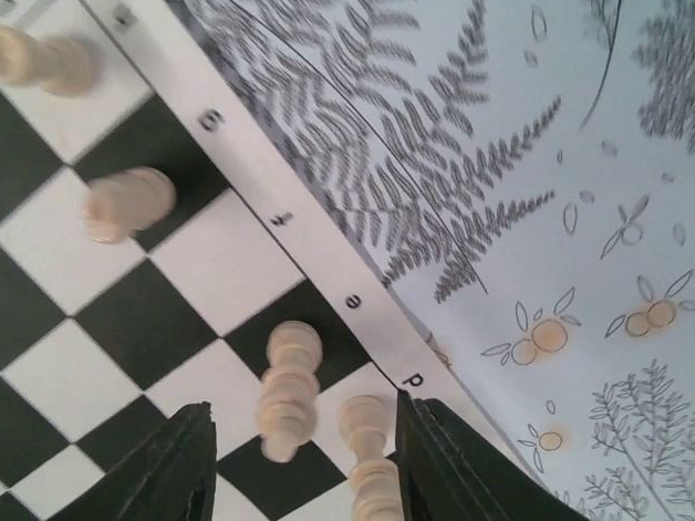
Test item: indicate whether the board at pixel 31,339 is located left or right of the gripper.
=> For the board at pixel 31,339, it's left.
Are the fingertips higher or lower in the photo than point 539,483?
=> The fingertips are higher in the photo.
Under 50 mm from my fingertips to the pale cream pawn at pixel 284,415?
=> yes
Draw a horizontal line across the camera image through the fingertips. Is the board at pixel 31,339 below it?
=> No.
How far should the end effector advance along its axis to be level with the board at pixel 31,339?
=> The board at pixel 31,339 is 6 cm ahead.
